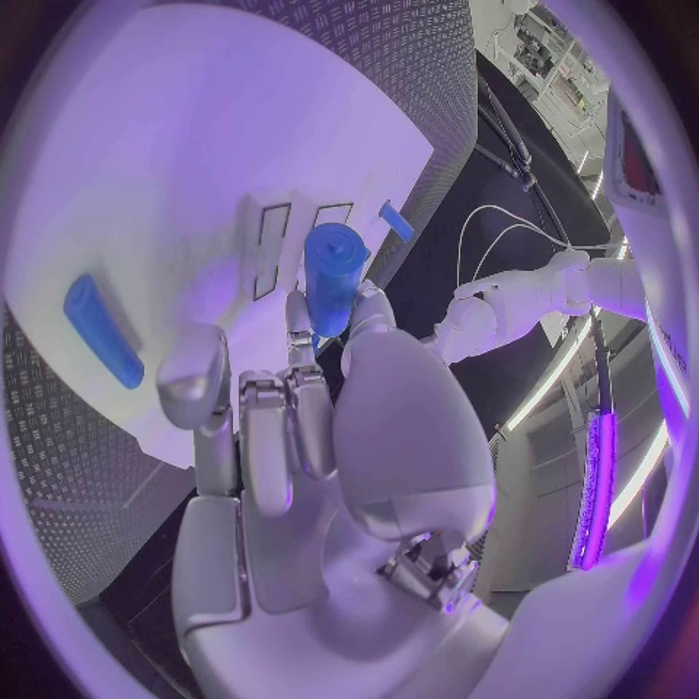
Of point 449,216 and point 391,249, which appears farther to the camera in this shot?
point 449,216

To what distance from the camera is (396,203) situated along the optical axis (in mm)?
243

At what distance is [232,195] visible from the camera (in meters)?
0.073

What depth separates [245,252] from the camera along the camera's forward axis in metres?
0.101

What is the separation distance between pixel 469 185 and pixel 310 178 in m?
0.705

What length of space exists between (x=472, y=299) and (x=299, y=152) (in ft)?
1.089

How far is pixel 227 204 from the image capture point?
0.074m

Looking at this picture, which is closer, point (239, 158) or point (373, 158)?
point (239, 158)

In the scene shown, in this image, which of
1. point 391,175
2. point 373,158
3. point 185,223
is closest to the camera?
point 185,223

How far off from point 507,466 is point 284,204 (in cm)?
260.7

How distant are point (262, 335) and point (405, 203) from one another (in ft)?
0.911

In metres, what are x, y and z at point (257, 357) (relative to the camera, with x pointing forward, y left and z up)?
(0.205, 0.094, -0.007)

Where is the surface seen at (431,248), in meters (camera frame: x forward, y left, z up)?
(0.672, -0.344, 0.312)

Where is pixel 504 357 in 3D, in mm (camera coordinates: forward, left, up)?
(849, -878, -35)

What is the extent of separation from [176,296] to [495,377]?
1.243 meters

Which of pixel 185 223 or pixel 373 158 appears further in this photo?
pixel 373 158

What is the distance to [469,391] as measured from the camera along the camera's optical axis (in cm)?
95.8

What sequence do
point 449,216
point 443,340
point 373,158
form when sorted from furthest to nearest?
point 449,216
point 443,340
point 373,158

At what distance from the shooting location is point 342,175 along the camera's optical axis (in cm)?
12.4

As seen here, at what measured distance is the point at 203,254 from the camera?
7.9cm

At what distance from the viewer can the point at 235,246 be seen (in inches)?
3.71

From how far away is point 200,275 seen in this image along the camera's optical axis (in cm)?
8.6

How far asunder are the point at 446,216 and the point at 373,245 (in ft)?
1.699
